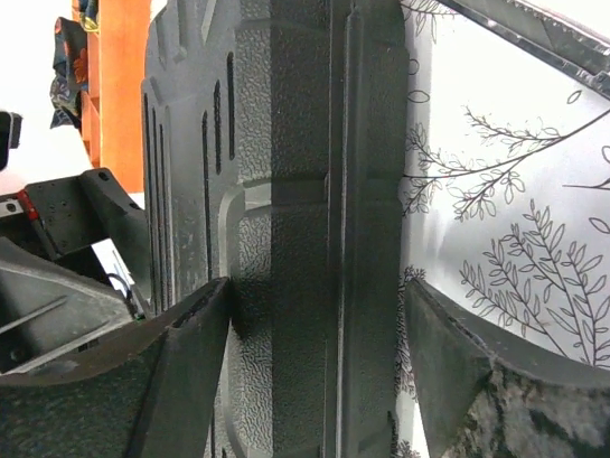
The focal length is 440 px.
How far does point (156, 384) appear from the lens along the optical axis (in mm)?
85

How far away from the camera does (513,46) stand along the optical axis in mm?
123

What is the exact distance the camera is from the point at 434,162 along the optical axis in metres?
0.15

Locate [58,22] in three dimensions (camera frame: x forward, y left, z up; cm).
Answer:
(51.4, 28.6, 23.9)

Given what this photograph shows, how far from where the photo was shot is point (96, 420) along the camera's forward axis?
0.06m

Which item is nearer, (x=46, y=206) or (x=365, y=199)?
(x=365, y=199)

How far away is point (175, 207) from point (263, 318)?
0.09 meters

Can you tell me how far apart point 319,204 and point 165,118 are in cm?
11.0

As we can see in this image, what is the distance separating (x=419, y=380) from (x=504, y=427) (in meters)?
0.06

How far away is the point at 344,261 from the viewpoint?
0.14 m

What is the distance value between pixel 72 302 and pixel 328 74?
171 millimetres

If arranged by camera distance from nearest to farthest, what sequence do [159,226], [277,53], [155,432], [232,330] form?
[155,432] → [277,53] → [232,330] → [159,226]

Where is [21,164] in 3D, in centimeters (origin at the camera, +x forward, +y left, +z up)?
(69.2, 44.1, 10.1)

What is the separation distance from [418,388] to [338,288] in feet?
0.13

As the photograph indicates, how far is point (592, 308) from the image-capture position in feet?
0.36

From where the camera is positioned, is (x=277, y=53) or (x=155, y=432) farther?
(x=277, y=53)

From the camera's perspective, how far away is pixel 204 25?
0.16 meters

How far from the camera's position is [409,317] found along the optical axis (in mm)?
141

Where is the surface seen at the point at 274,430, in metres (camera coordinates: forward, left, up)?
(0.138, 0.010, -0.064)

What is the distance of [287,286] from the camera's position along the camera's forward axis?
0.13m

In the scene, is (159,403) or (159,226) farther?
(159,226)

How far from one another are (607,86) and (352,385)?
0.381 feet

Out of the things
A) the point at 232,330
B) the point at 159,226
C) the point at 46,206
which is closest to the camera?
the point at 232,330
